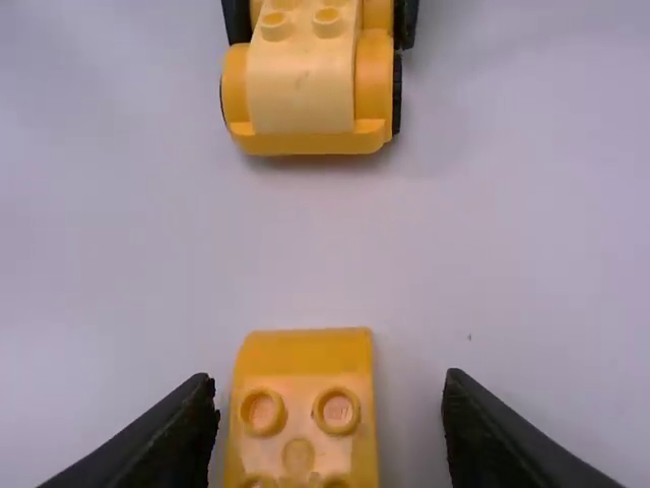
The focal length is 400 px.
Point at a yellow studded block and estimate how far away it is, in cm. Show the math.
Position in the image: (303, 431)
Endpoints: (231, 408), (374, 408)
Size in pixels = 374 - 231 = 143 px
True size: about 3.1 cm
Depth = focal length * true size / size in pixels = 400 * 3.1 / 143 = 8.7 cm
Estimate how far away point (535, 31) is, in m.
0.169
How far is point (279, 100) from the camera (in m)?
0.123
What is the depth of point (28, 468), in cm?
10.7
